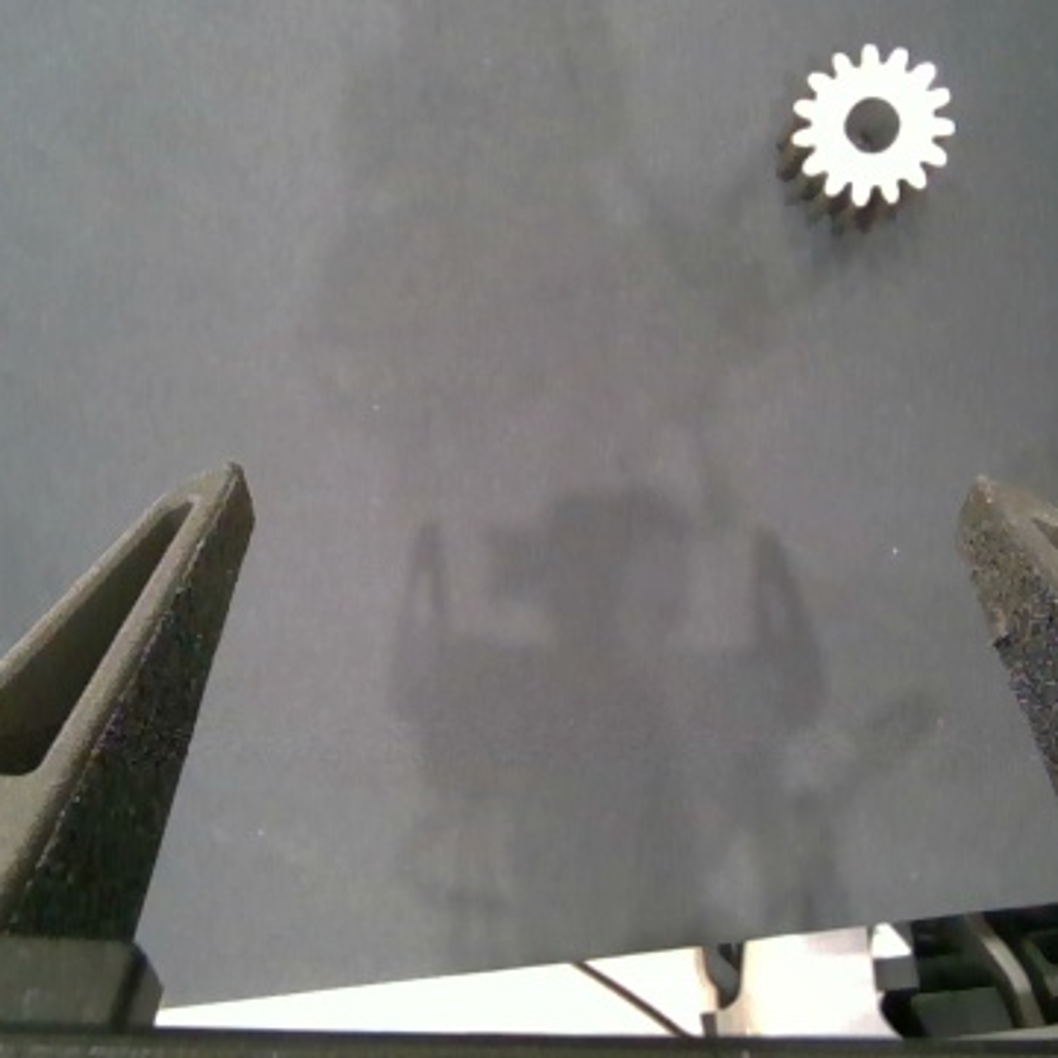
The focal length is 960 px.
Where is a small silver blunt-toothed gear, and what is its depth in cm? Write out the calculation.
Position in the image: (868, 130)
Endpoints: (811, 98), (928, 166)
Apparent size = √((928 − 811)² + (166 − 98)²) = 135 px
Actual size ≈ 3.6 cm
Depth = focal length × actual size ÷ apparent size = 960 × 3.6 ÷ 135 = 25.6 cm
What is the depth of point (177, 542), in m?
0.104
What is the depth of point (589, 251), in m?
0.287
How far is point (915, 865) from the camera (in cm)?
29.2
